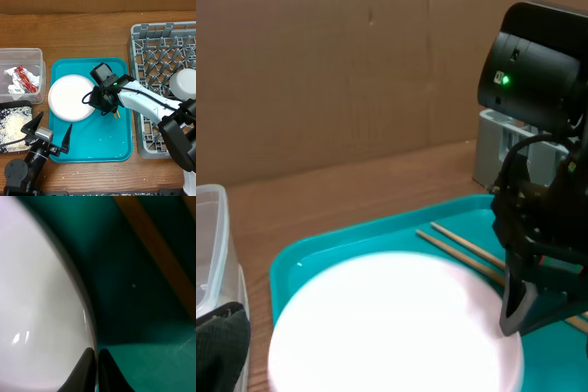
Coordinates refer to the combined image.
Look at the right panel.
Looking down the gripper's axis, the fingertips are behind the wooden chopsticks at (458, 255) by 9.8 inches.
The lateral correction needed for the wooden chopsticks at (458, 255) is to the right.
